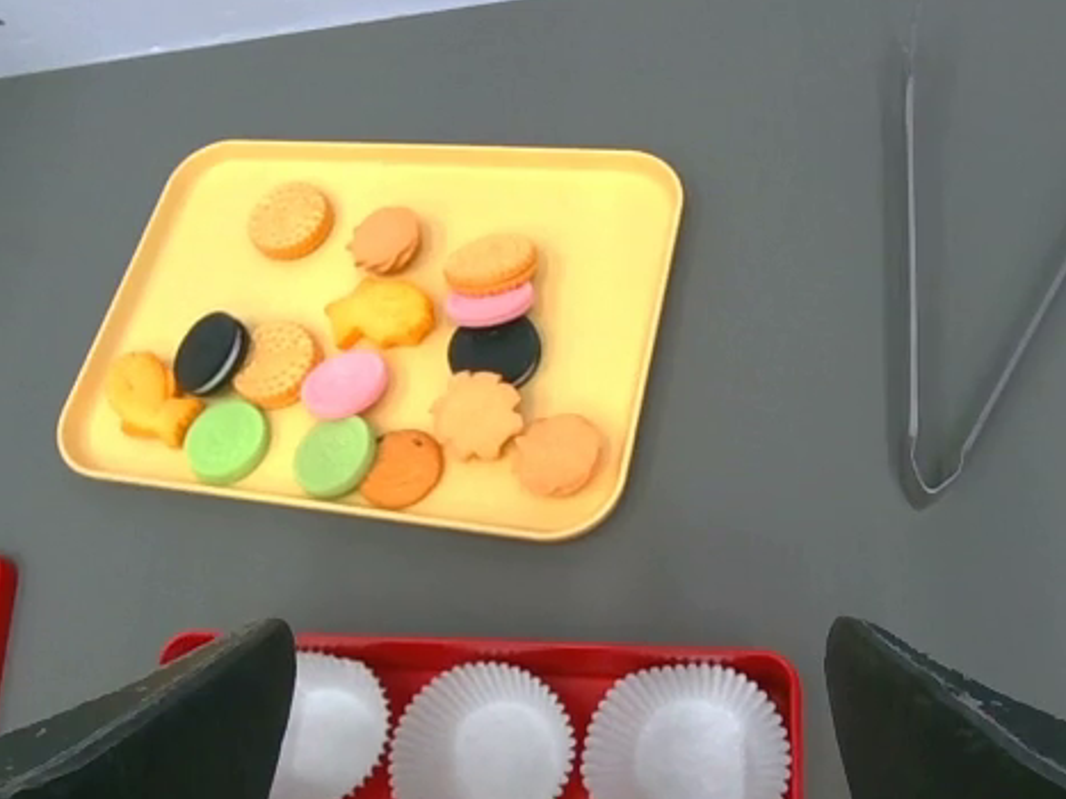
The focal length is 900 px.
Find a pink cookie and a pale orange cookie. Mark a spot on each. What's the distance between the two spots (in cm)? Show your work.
Pink cookie: pixel (343, 384), depth ≈ 44.4 cm
Pale orange cookie: pixel (475, 416), depth ≈ 42.0 cm
Gap in the image plane ≈ 7.1 cm
Depth gap = 44.4 - 42.0 = 2.4 cm
Distance = √(gap in the image plane² + depth gap²) = √(7.1² + 2.4²) = 7.5 cm
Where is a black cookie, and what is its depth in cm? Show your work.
Position in the image: (217, 343)
Edges: (185, 392), (234, 318)
Size in pixels = √((234 - 185)² + (392 - 318)²) = 89 px
Real size ≈ 4.6 cm
Depth = focal length × real size / size in pixels = 900 × 4.6 / 89 = 46.5 cm
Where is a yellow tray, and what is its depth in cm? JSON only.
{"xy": [603, 211], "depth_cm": 47.1}
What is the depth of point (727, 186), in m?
0.465
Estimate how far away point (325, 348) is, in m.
0.470
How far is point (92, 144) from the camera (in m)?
0.572
